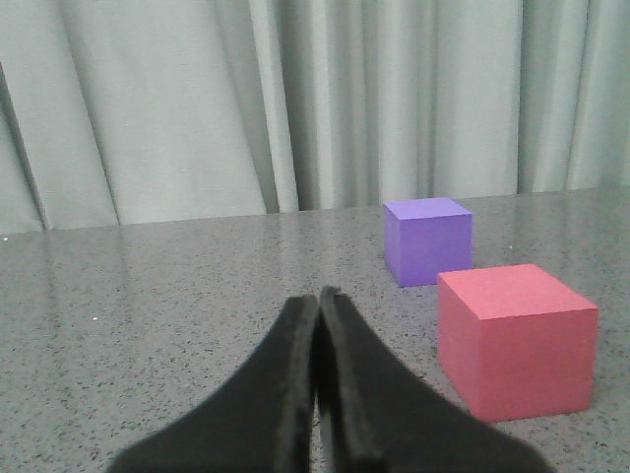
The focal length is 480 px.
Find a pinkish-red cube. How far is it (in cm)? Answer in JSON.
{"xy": [517, 332], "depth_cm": 23.6}
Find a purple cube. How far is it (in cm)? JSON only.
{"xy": [427, 231], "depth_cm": 39.6}
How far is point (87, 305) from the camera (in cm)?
41.3
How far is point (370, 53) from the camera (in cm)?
65.2
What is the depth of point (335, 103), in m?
0.643
